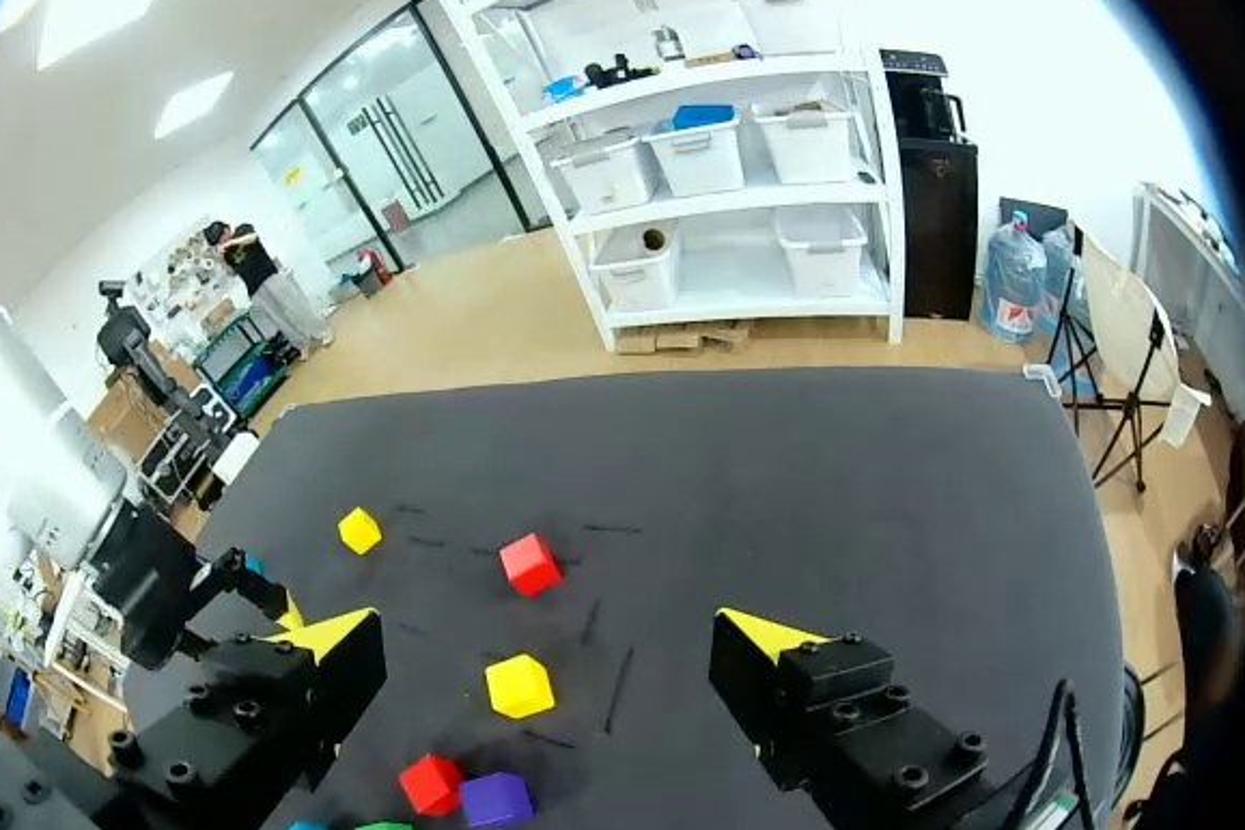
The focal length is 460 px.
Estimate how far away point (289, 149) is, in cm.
321.9
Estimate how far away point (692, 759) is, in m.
0.21
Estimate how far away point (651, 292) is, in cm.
154.3
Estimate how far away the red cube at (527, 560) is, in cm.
33.7
